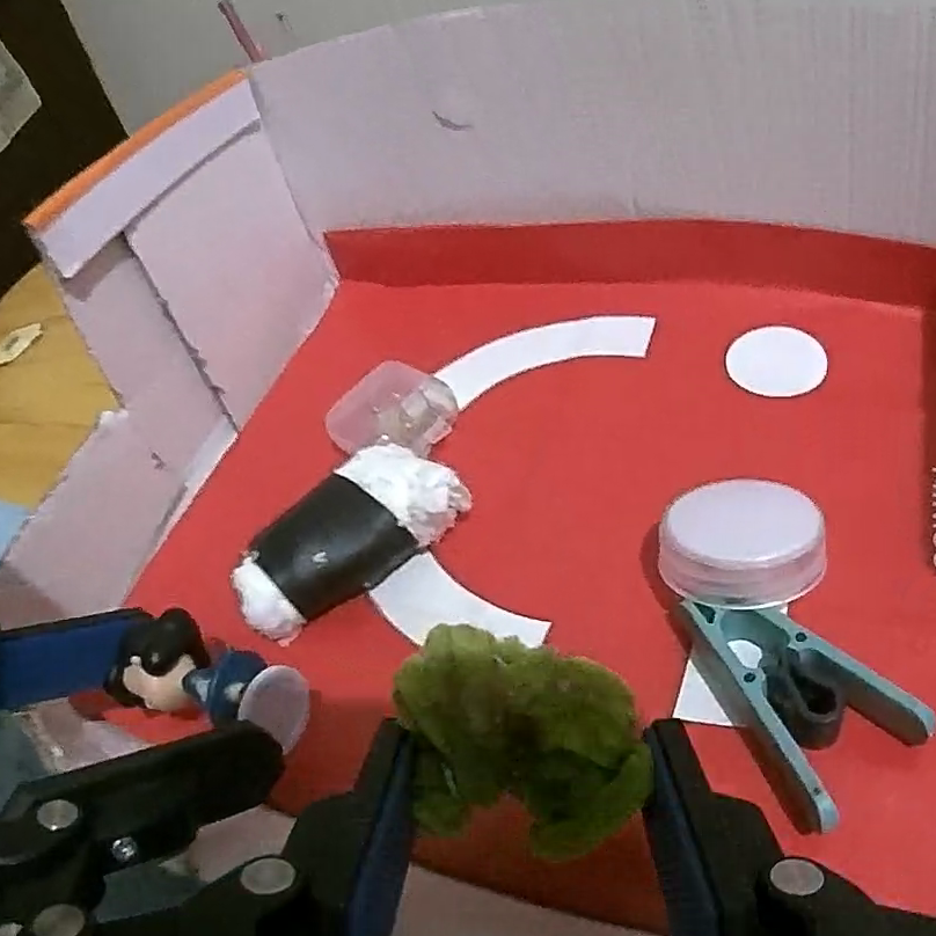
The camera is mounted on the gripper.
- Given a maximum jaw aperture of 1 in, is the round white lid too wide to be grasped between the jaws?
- Yes
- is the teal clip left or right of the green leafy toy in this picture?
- Right
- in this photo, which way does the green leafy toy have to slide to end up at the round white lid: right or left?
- Right
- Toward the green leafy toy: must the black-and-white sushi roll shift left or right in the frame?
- Right
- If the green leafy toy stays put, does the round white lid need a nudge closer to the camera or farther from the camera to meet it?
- Closer
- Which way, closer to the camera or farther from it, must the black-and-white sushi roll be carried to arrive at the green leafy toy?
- Closer
